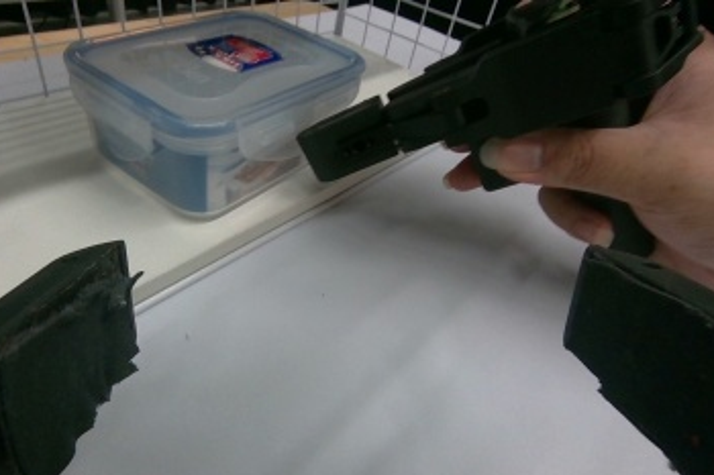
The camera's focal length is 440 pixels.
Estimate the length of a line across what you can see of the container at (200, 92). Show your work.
Actual span ≈ 12.9 cm
Opposite edges: (97, 138), (357, 88)
Span in pixels = √((357 - 97)² + (138 - 88)²) = 265 px
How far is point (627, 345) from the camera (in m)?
0.08
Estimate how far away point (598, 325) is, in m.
0.08
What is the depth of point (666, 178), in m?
0.15
